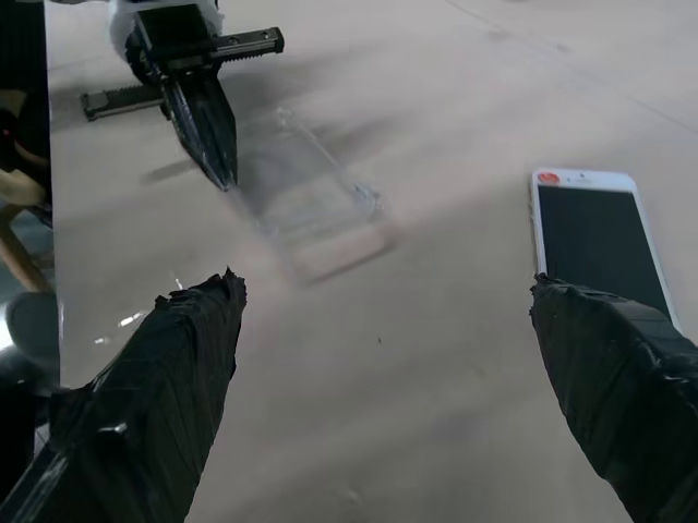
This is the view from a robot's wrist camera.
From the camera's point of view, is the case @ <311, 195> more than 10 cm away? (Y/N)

Y

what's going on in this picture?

black-wrapped gripper fingers reach over a pale tabletop with a white smartphone and a clear plastic case on it, while another black gripper touches the case.

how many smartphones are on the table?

just one

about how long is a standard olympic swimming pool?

50 metres

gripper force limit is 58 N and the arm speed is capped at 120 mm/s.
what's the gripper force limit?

58 N

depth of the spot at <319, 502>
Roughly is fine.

15 cm

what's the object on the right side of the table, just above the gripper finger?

a white smartphone

